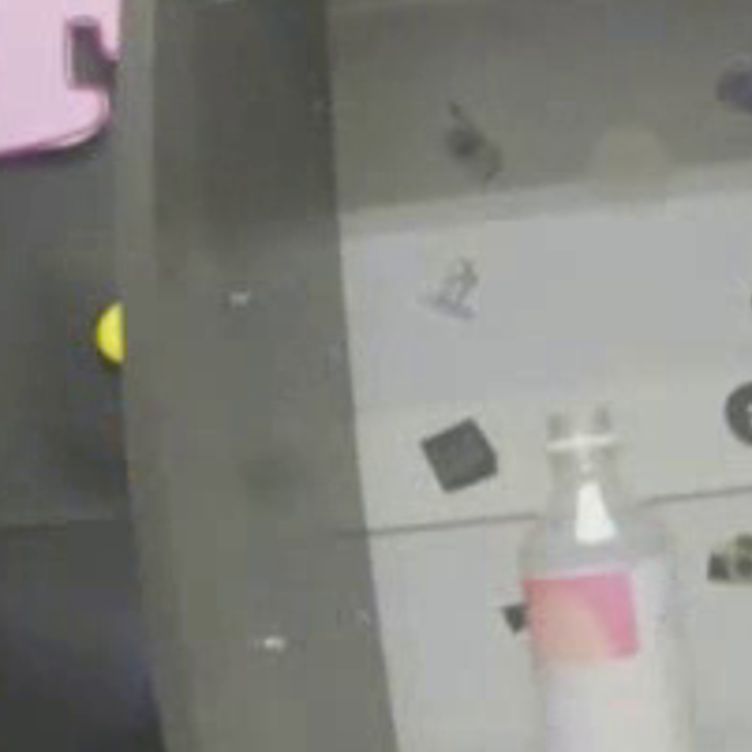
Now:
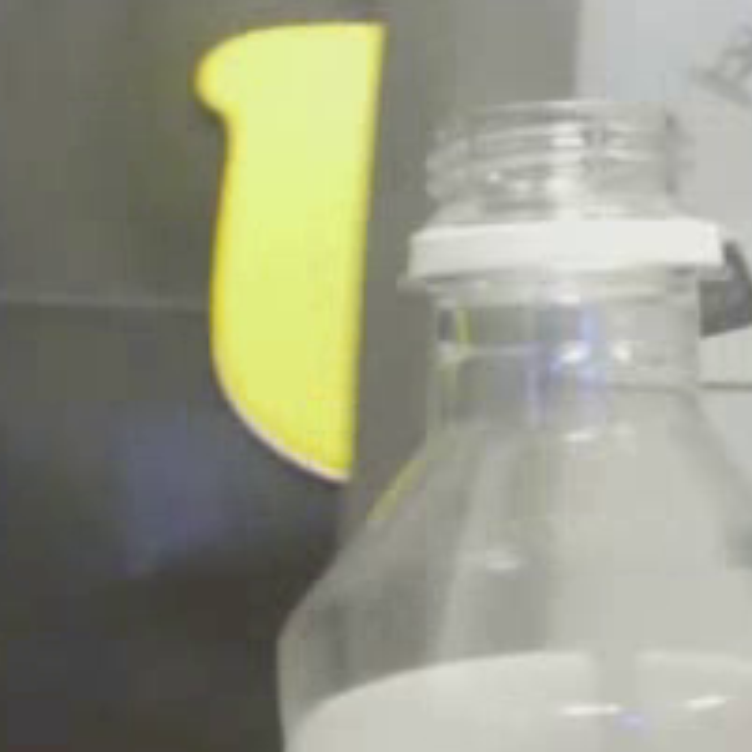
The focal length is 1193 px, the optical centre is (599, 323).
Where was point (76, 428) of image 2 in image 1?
[56, 612]
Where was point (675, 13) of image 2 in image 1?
[406, 257]
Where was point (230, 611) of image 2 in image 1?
hidden
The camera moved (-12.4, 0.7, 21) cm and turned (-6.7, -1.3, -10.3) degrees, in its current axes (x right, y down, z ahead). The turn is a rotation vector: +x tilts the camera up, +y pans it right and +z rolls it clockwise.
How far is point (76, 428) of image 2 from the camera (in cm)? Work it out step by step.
In image 1: (56, 612)
Lens distortion: too large to triangulate
Depth: about 71.9 cm
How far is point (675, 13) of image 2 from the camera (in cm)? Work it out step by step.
In image 1: (406, 257)
Lens distortion: too large to triangulate
Depth: about 55.1 cm
